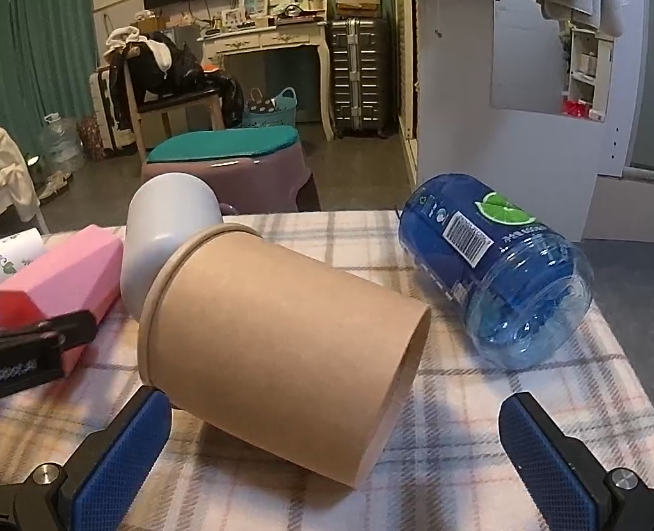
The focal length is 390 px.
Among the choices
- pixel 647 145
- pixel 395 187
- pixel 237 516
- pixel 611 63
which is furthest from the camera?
pixel 395 187

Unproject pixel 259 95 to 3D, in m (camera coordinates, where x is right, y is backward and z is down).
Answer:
(-0.358, -1.927, -0.896)

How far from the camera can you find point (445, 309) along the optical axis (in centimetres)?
22.7

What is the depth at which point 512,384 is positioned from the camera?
176mm

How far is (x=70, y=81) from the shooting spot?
8.574 ft

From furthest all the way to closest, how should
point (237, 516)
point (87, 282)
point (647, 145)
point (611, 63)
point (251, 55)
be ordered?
1. point (251, 55)
2. point (647, 145)
3. point (611, 63)
4. point (87, 282)
5. point (237, 516)

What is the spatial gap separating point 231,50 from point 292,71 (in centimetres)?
42.5

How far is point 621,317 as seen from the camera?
899 millimetres

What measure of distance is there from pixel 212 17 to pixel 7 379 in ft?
9.331

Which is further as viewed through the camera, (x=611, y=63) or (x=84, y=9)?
(x=84, y=9)

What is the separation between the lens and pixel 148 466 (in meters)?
0.089

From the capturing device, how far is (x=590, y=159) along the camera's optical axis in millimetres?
1029

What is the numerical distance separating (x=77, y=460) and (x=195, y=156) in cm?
69.1

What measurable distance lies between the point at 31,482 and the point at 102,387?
0.151 metres

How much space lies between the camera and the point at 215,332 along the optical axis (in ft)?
0.404

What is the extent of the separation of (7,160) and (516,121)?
192.4cm

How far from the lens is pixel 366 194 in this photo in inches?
63.03

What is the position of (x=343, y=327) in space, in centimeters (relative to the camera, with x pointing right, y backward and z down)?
(0.5, -11.9, 1.9)

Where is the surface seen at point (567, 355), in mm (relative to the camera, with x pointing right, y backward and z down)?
(133, -185, 49)

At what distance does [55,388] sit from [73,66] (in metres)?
3.559

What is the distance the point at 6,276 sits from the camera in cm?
22.6

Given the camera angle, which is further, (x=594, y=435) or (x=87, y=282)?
(x=87, y=282)

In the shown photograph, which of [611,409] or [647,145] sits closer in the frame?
[611,409]
